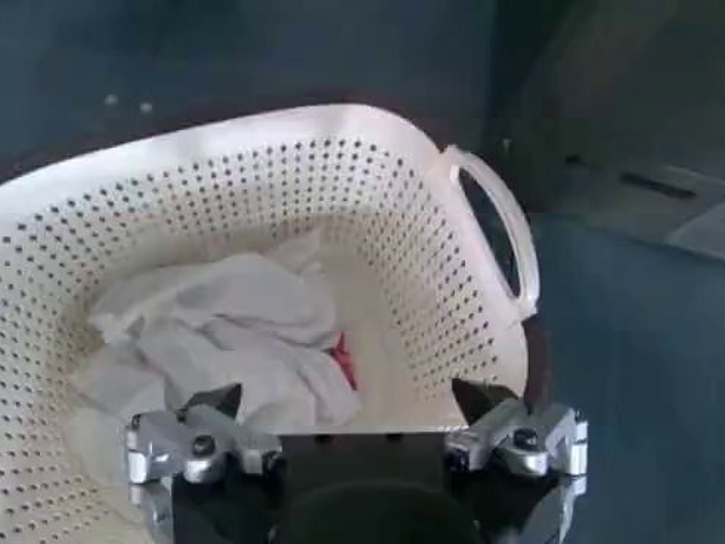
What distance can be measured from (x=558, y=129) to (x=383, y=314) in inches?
10.26

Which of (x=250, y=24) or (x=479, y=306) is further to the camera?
(x=250, y=24)

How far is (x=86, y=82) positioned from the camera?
0.626 meters

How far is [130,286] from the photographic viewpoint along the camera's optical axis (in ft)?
1.453

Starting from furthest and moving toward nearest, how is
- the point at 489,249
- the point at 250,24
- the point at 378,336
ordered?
the point at 250,24 > the point at 378,336 > the point at 489,249

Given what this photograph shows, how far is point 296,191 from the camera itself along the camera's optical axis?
0.456 m

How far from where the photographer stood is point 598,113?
0.483 m

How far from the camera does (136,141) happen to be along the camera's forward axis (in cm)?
34.7

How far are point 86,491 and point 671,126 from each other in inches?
23.99

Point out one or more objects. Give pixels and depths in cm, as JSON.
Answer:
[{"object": "white perforated laundry basket", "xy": [225, 163], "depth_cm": 39.7}]

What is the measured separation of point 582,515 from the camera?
50.5 centimetres

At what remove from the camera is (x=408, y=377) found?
46.6 centimetres

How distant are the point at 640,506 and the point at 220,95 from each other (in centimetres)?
69.0

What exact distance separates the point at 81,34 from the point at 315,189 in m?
0.469

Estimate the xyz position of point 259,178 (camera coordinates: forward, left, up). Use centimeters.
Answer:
(42.7, 9.2, 8.3)

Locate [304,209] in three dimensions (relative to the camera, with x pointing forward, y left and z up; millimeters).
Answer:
(479, 57, 62)

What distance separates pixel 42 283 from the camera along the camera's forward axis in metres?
0.389

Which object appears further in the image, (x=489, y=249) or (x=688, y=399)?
(x=688, y=399)
